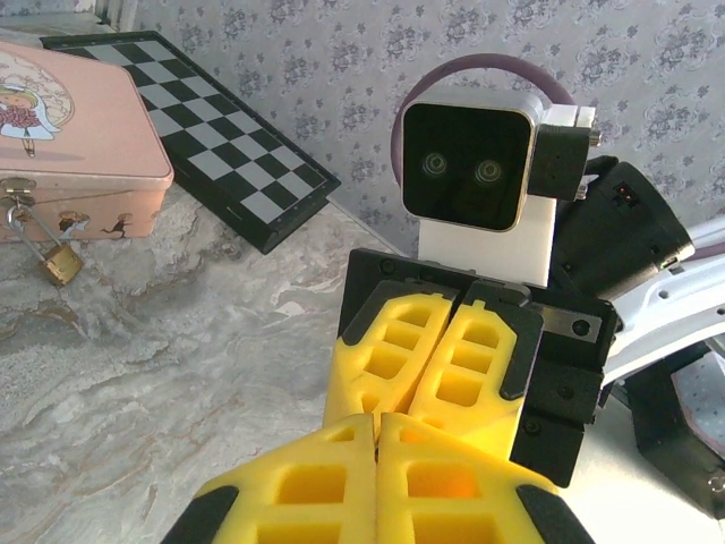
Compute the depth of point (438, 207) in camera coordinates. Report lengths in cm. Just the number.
15.9
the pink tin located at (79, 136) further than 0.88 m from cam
nope
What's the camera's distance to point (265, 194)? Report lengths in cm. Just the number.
54.9
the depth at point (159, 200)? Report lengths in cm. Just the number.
43.2
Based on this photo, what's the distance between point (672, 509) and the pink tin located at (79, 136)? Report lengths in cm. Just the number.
90.2
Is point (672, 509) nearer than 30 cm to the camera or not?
nope
